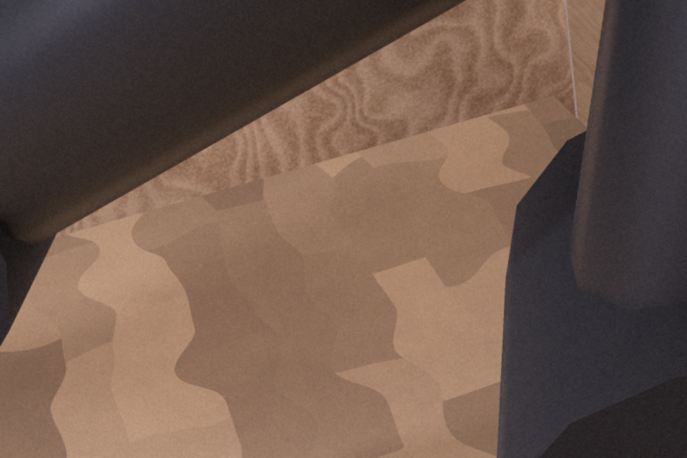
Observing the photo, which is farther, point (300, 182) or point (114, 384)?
point (300, 182)

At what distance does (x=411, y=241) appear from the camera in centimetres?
81.2

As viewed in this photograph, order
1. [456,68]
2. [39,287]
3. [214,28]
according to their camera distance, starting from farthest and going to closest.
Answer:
[456,68], [39,287], [214,28]

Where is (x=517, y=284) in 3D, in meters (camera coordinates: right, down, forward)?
(0.041, 0.013, 0.374)

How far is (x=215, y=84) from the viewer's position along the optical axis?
363mm

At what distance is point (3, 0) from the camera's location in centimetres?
37.8

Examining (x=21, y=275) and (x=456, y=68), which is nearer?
(x=21, y=275)

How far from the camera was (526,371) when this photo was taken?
33.9cm

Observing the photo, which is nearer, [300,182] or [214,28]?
[214,28]

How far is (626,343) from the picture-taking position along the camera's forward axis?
0.312 metres

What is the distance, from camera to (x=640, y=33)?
29.8 cm

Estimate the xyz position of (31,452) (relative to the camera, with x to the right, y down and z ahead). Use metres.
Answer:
(-0.139, 0.100, 0.715)

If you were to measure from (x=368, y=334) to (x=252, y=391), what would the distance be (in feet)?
0.205

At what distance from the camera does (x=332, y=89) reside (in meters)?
0.879

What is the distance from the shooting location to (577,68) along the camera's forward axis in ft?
8.231

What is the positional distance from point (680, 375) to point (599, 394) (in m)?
0.017

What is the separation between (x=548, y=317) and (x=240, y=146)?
550mm

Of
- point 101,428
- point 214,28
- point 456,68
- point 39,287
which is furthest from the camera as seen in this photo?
point 456,68

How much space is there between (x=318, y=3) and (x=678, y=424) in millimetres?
113

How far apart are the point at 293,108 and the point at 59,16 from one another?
1.688 feet

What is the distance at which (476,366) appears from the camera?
71.5 centimetres

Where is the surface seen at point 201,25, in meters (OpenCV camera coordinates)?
(-0.031, -0.044, 0.347)
